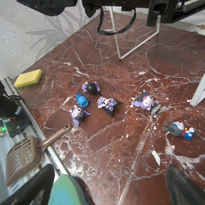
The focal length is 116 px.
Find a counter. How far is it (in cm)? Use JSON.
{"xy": [126, 142], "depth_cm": 27.5}
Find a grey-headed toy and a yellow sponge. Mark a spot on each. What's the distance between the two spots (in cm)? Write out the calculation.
Grey-headed toy: at (177, 128), depth ~ 23.4 cm
Yellow sponge: at (28, 78), depth ~ 51.1 cm
Difference across the image ~ 51.7 cm
Depth difference = 51.1 - 23.4 = 27.7 cm
Distance = sqrt(difference across the image**2 + depth difference**2) = sqrt(51.7**2 + 27.7**2) = 58.7 cm
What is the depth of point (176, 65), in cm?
36.2
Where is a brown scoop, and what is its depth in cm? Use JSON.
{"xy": [24, 156], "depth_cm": 29.4}
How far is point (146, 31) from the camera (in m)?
0.508
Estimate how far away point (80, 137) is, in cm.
31.2
